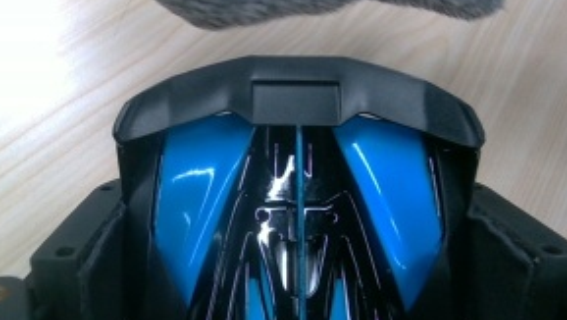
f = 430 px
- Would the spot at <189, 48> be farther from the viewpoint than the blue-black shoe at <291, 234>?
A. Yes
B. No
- A
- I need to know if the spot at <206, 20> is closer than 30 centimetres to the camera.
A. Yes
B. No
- A
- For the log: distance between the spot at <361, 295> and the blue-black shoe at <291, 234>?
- 1.6 centimetres
